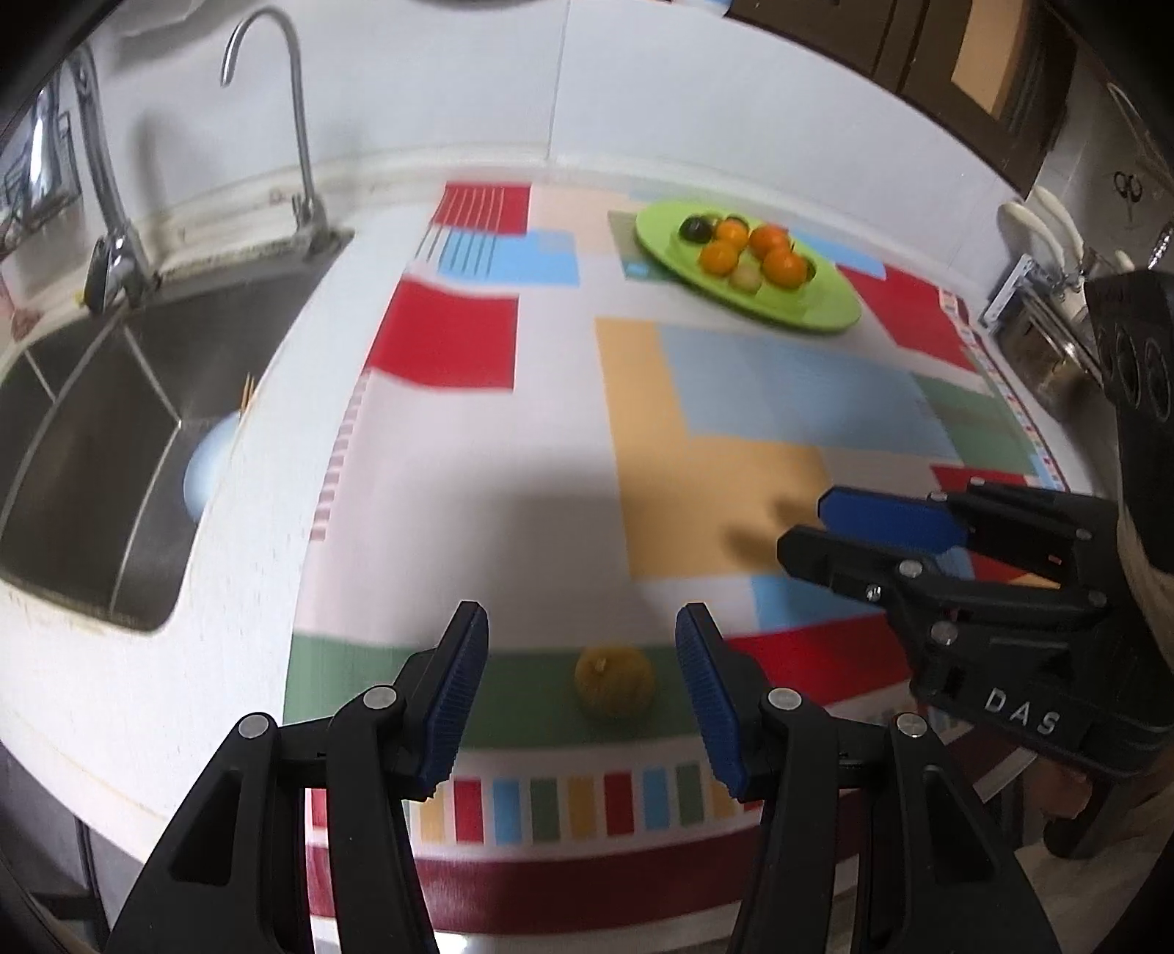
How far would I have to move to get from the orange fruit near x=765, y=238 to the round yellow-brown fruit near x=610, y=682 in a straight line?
Approx. 395 millimetres.

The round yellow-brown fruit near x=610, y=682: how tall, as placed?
Approx. 19 millimetres.

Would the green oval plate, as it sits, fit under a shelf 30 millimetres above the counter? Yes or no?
Yes.

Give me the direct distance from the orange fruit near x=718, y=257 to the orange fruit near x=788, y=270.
Approx. 69 millimetres.

